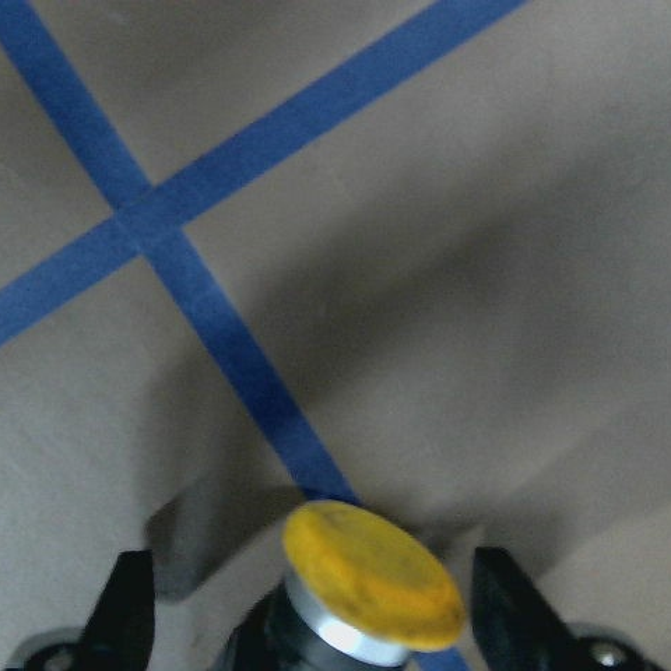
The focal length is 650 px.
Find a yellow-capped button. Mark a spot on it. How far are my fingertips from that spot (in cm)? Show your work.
Where the fingertips would meet: pixel (317, 570), depth ≈ 16.0 cm
Yellow-capped button: pixel (365, 566), depth ≈ 12.3 cm
Ahead = object depth − fingertip depth = 12.3 − 16.0 = -3.7 cm
Right of the fingertips ≈ 0.6 cm
Down from the fingertips ≈ -1.4 cm
Straight-line distance = √(ahead² + right² + down²) = √((-3.7)² + 0.6² + (-1.4)²) = 4.0 cm
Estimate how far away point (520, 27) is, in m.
0.133
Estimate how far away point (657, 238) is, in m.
0.140
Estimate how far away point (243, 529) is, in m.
0.149
